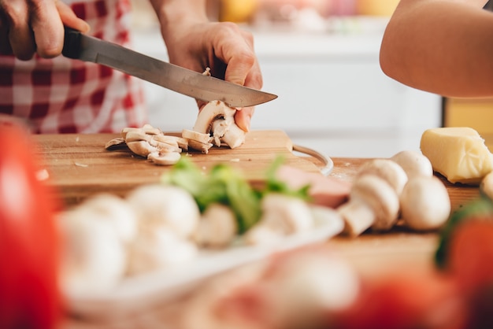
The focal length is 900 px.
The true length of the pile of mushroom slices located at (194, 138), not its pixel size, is 13.4 cm.
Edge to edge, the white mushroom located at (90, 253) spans 5.0 cm.
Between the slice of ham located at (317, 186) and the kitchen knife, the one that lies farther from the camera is the kitchen knife.
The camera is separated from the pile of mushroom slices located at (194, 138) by 92.4 cm.
